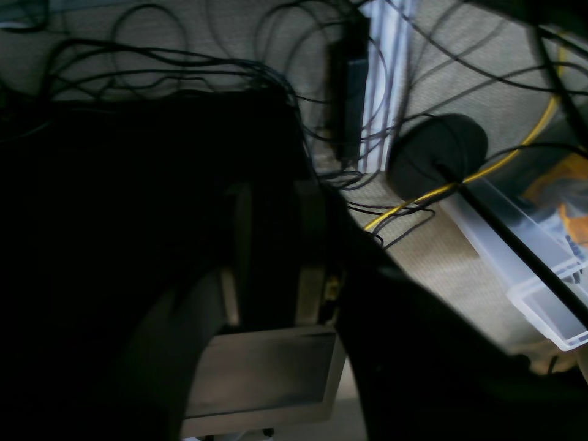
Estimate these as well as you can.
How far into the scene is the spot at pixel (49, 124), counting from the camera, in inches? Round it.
21 inches.
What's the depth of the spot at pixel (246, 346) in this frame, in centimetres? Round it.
29 centimetres.
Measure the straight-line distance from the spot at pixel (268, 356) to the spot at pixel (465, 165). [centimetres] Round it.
66 centimetres.
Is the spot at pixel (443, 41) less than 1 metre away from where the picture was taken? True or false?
True.
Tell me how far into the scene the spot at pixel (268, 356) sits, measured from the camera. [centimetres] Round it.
30 centimetres.
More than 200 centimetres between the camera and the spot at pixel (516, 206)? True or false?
False.
